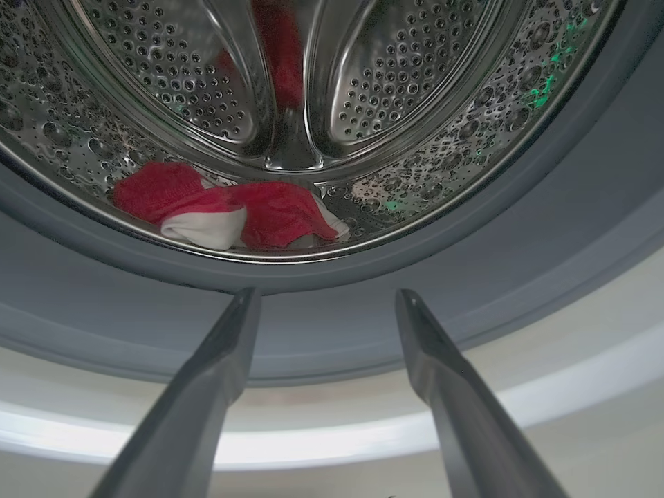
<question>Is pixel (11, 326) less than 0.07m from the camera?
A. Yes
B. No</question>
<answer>B.</answer>
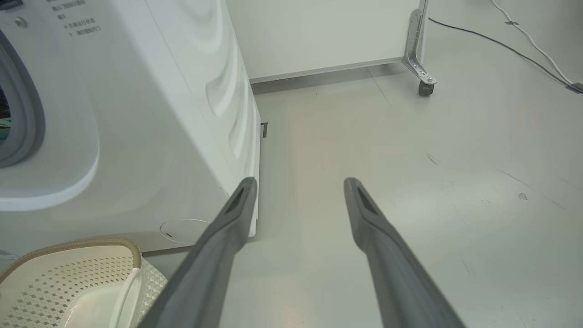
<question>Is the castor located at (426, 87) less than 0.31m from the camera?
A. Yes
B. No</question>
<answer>B.</answer>
